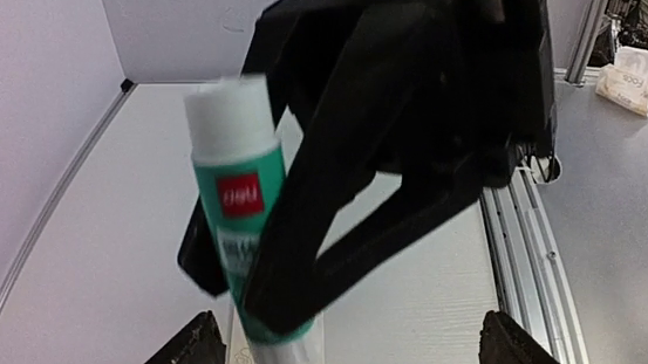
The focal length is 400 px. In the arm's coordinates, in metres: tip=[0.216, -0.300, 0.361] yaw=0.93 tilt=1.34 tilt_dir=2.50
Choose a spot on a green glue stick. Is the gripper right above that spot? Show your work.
Green glue stick: pixel (243, 208)
Where the gripper would land: below the image
Offset right in the image ≈ -0.021 m
Offset up in the image ≈ 0.010 m
Image right, in the arm's axes = (cos(yaw), sin(yaw)) = (cos(0.93), sin(0.93)) = (0.598, 0.802)
Image up, in the arm's axes = (-sin(yaw), cos(yaw)) = (-0.802, 0.598)
Move = offset right × image right + offset up × image up = -0.021 × (0.598, 0.802) + 0.010 × (-0.802, 0.598) = (-0.021, -0.011) m
Target = tip + move = (0.216, -0.300) + (-0.021, -0.011) = (0.195, -0.311) m
Distance to move = √((-0.021)² + (-0.011)²) = 0.024 m
Lined up (within 0.02 m)? 0.024 ≥ 0.02, so no
